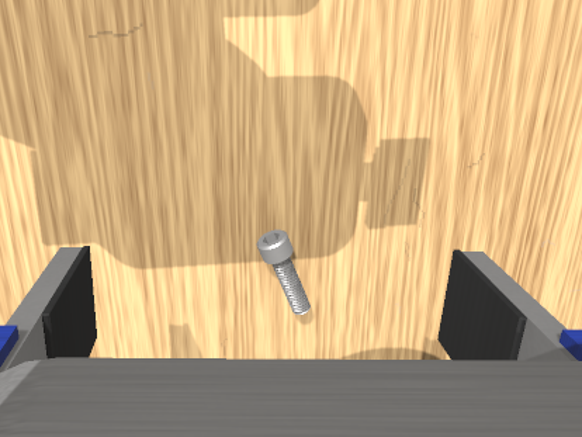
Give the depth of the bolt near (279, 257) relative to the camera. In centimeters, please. Approximately 14.2 cm
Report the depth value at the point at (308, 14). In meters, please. Approximately 0.125 m
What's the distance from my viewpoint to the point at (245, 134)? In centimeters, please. Approximately 13.4 cm
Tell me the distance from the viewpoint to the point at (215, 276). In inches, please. Approximately 5.9 in
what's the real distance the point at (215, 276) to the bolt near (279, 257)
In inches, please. Approximately 0.9 in
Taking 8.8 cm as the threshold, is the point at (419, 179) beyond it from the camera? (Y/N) Y
